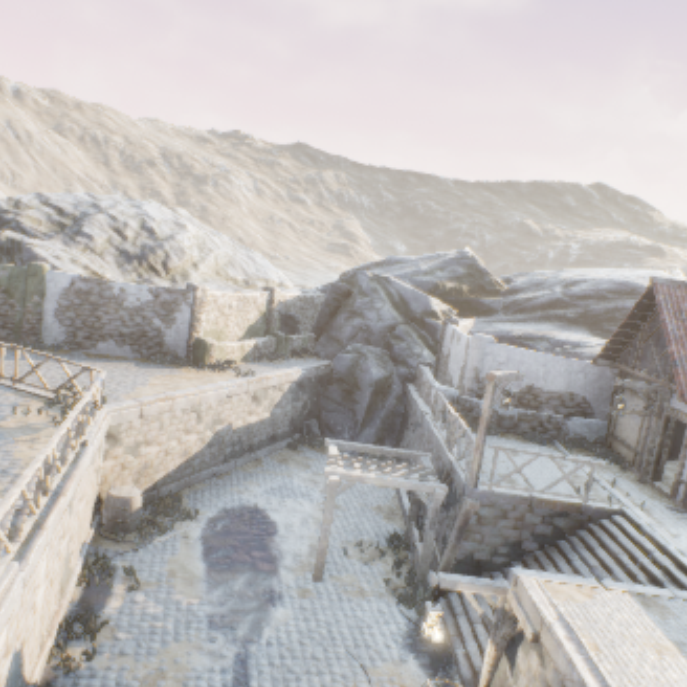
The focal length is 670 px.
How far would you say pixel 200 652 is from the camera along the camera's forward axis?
45.6 feet

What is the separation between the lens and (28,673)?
1166cm

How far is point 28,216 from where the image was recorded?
3315 centimetres

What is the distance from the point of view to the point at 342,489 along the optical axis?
17.4m

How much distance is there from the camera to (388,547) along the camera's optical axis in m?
20.4

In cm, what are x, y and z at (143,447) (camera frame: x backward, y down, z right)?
(-2037, 320, -612)

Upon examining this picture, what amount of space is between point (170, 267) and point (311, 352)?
27.4 ft

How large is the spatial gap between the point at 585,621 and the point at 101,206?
3390 centimetres

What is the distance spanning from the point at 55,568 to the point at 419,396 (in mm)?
17402

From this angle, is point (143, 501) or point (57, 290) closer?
point (143, 501)

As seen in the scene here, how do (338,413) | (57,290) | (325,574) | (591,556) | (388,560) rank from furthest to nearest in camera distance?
1. (338,413)
2. (57,290)
3. (388,560)
4. (325,574)
5. (591,556)

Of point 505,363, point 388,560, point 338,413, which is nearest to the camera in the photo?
point 388,560

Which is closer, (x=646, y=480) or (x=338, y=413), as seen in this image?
(x=646, y=480)

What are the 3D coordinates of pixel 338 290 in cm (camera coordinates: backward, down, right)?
(-3540, -275, -29)

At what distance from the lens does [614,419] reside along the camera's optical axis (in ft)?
74.8

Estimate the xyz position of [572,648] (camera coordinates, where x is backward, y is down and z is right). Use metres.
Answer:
(-10.08, 4.65, 3.48)

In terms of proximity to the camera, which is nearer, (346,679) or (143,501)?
(346,679)

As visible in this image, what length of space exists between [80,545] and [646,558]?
13.5m

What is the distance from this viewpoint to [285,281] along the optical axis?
41603 millimetres

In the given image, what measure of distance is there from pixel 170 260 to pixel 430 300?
13.4 m

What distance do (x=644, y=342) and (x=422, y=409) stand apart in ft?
27.1

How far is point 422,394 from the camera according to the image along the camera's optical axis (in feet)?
91.5

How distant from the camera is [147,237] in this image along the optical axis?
35593 millimetres
